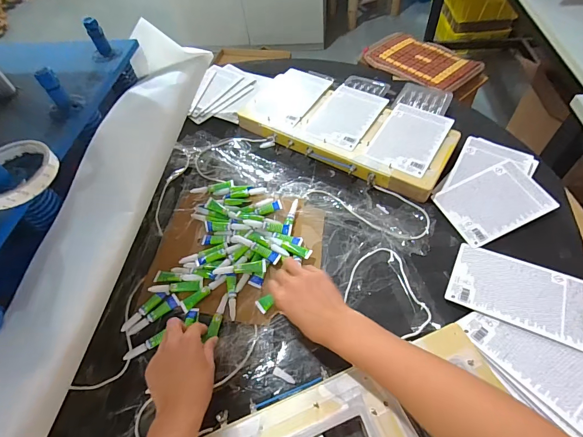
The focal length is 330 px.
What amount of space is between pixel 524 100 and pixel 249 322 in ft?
5.305

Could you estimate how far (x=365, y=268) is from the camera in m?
0.532

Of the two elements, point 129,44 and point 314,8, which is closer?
point 129,44

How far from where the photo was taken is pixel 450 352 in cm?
42.5

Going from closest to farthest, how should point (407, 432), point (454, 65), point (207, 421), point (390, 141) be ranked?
1. point (407, 432)
2. point (207, 421)
3. point (390, 141)
4. point (454, 65)

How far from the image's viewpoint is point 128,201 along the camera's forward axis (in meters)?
0.440

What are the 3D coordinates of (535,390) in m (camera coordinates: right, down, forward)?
(0.289, 0.205, 0.396)

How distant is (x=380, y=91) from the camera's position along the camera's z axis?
2.492ft

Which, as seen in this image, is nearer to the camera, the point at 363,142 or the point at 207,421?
the point at 207,421

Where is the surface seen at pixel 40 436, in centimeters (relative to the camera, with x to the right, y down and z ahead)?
(-24.1, 21.0, 32.2)

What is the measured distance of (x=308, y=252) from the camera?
52.5 centimetres

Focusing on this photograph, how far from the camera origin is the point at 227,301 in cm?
50.5

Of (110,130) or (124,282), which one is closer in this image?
(110,130)

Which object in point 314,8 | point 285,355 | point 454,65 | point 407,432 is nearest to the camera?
point 407,432

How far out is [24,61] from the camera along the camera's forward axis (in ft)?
1.814

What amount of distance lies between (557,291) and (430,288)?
0.167 meters

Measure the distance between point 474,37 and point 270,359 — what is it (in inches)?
96.59

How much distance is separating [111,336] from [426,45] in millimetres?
1253

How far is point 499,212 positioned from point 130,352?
0.621 metres

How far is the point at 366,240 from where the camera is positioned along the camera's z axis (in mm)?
564

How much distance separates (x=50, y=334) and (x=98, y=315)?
0.050 m

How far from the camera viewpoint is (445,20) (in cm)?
216.9

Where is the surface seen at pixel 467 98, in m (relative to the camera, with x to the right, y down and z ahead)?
(0.580, -0.397, 1.102)
